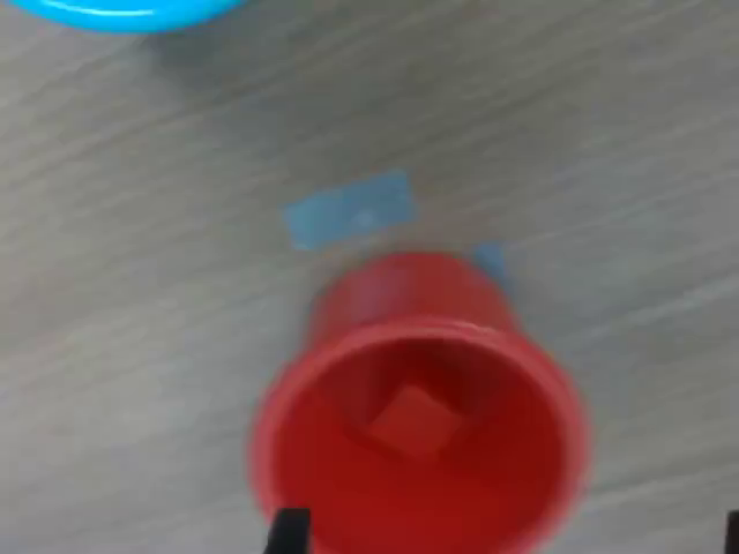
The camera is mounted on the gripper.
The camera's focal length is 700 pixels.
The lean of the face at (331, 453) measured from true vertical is 7 deg.
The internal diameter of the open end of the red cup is 83 millimetres.
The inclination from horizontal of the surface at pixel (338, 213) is 0 deg.
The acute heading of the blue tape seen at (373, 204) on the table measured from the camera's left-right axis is 18 deg.
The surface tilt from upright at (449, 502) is 1 deg.
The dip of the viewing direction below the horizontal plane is 66 deg.
